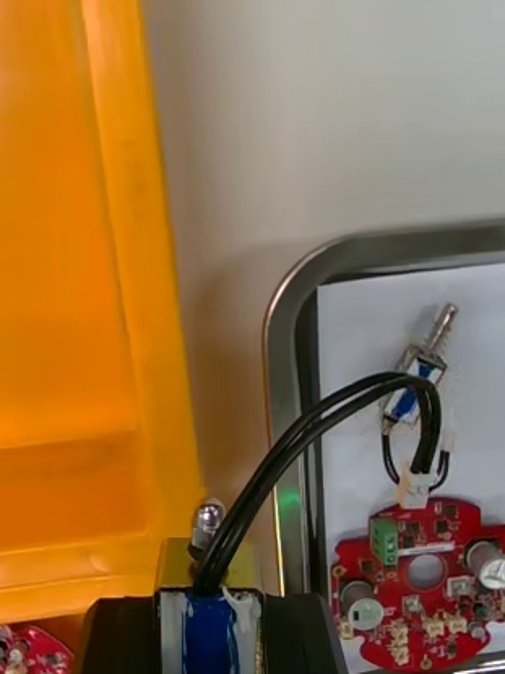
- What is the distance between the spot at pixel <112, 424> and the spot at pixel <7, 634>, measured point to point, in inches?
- About 4.3 inches.
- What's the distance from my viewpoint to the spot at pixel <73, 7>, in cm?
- About 21.8 centimetres.
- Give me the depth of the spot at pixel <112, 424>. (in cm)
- About 27.2 centimetres.
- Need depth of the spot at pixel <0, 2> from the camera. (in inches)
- About 8.4 inches.
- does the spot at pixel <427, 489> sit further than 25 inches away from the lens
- Nope.
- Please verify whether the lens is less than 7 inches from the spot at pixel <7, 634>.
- Nope.
